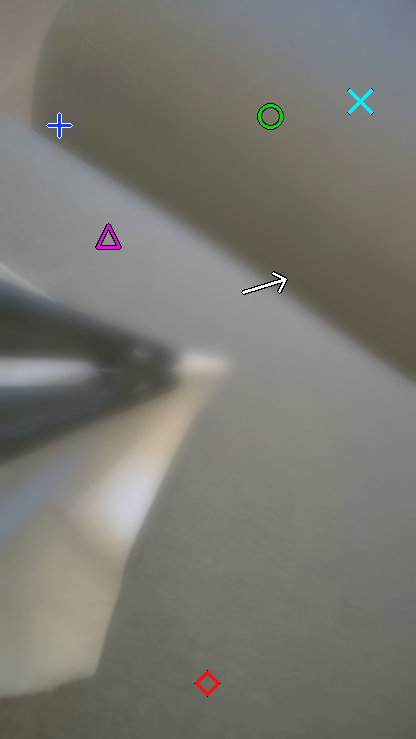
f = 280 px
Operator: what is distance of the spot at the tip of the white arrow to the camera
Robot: That's 27.2 cm.
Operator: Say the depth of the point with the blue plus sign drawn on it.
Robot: Its depth is about 25.6 cm.
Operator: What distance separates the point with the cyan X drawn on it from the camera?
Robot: Around 23.7 cm.
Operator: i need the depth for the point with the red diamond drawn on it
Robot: It's 9.2 cm away.
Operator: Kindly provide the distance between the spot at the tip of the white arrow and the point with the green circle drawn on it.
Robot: It's about 13.2 cm.
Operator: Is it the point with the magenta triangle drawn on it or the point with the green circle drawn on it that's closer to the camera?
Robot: The point with the magenta triangle drawn on it.
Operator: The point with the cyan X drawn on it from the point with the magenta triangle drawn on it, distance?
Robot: Estimated: 27.4 cm.
